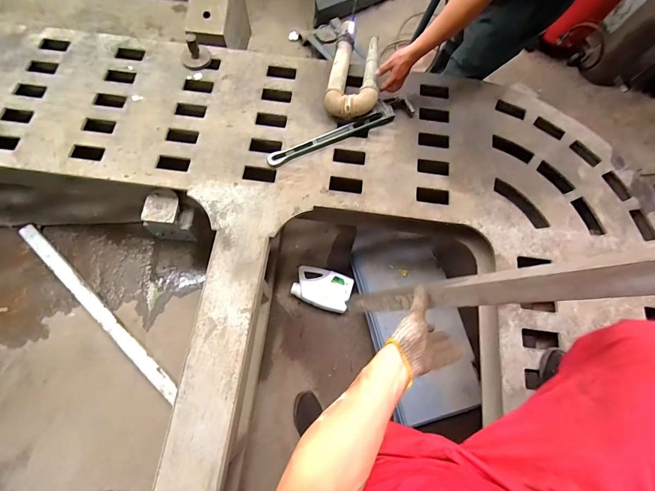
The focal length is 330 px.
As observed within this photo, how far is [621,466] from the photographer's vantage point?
17.04 inches

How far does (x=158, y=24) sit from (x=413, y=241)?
183.9 centimetres

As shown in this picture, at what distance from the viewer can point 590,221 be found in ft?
3.54

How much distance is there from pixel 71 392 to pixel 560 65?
3.20 metres

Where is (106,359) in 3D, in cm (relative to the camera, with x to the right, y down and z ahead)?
(-86.5, 44.5, 129.8)

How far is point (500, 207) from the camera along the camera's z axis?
106.2 cm

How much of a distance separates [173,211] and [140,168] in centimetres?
16.9

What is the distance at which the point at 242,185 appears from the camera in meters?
1.07

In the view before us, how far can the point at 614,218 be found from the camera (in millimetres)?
1073

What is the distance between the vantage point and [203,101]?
3.814 feet

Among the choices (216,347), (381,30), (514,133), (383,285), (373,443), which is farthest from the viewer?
(381,30)

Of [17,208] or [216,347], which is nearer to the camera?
[216,347]

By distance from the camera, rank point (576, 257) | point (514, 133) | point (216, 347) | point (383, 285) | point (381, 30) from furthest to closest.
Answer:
point (381, 30) → point (383, 285) → point (514, 133) → point (576, 257) → point (216, 347)

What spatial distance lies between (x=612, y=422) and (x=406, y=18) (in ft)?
7.03

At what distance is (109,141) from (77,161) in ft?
0.38

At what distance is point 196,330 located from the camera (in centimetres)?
90.7

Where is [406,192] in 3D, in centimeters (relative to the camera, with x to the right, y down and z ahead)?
(25.6, -17.2, 107.7)

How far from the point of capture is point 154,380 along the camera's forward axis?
4.137ft

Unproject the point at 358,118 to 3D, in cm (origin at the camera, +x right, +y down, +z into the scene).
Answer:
(10.7, -43.5, 113.4)

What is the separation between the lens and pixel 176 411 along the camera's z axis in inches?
33.27

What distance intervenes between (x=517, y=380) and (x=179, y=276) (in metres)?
1.31

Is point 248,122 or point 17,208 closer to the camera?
point 248,122
